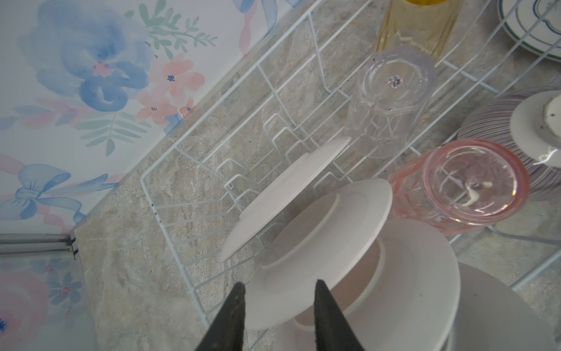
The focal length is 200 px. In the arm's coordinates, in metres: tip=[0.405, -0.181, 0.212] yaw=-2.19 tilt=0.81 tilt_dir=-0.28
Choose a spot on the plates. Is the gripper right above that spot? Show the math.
Plates: at (328, 243)
Spot straight below the gripper: (295, 277)
Error right in the picture ≈ 0.024 m
Error up in the picture ≈ 0.020 m
Picture right, in the arm's axes = (cos(yaw), sin(yaw)) = (cos(-2.19), sin(-2.19)) = (-0.580, -0.814)
Picture up, in the arm's axes = (-sin(yaw), cos(yaw)) = (0.814, -0.580)
Move = error right * picture right + error up * picture up = 0.024 * (-0.580, -0.814) + 0.020 * (0.814, -0.580) = (0.002, -0.031) m
Goal = tip + move = (0.405, -0.181) + (0.002, -0.031) = (0.407, -0.212) m
Length of the move = sqrt(0.002^2 + (-0.031)^2) = 0.031 m
Lined up (within 0.02 m)? 0.031 >= 0.02, so no
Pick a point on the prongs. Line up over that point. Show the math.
Prongs: at (273, 142)
Spot straight below the gripper: (295, 277)
Error right in the picture ≈ -0.066 m
Error up in the picture ≈ 0.172 m
Picture right, in the arm's axes = (cos(yaw), sin(yaw)) = (cos(-2.19), sin(-2.19)) = (-0.580, -0.814)
Picture up, in the arm's axes = (-sin(yaw), cos(yaw)) = (0.814, -0.580)
Move = error right * picture right + error up * picture up = -0.066 * (-0.580, -0.814) + 0.172 * (0.814, -0.580) = (0.178, -0.046) m
Goal = tip + move = (0.405, -0.181) + (0.178, -0.046) = (0.583, -0.227) m
Length of the move = sqrt(0.178^2 + (-0.046)^2) = 0.184 m
Lined up before the move (within 0.02 m)? 0.184 >= 0.02, so no
